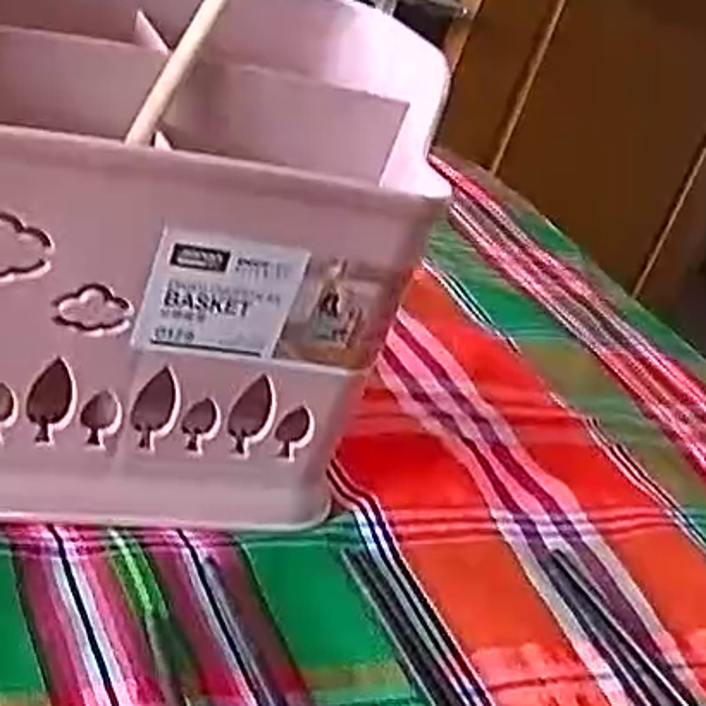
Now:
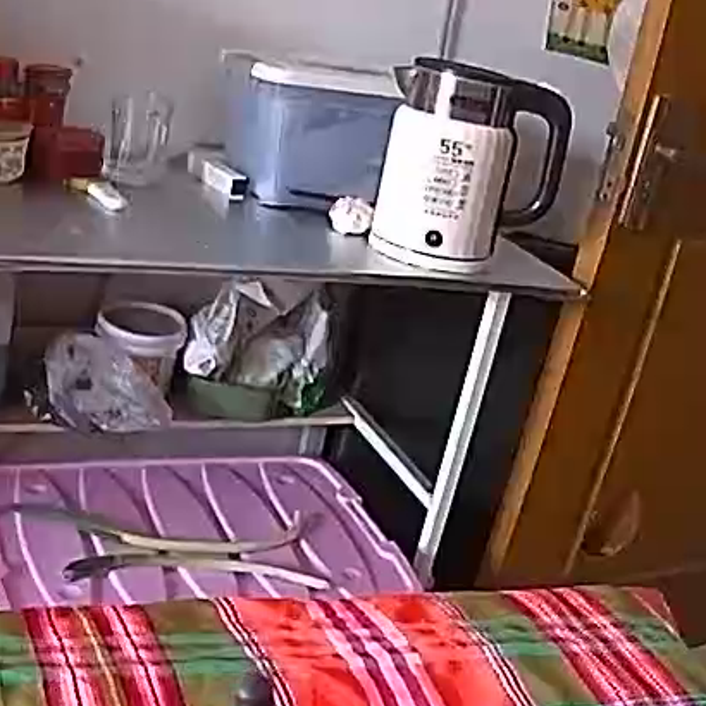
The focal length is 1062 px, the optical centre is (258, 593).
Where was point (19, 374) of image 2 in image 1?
out of view
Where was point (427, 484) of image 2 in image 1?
hidden
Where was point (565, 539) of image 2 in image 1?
hidden
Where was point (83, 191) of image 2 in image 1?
out of view
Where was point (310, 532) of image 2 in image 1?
hidden
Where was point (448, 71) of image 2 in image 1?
out of view
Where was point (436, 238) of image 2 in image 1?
out of view
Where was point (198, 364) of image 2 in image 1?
hidden
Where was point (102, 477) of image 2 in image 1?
out of view
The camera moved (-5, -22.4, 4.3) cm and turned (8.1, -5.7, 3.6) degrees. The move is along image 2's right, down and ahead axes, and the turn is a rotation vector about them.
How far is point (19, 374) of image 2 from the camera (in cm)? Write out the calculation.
Same point in image 1: out of view, so can't triangulate
Depth by eye ~ 143.2 cm
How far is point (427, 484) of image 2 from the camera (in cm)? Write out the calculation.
Same point in image 1: hidden, so can't triangulate
Depth by eye ~ 141.2 cm
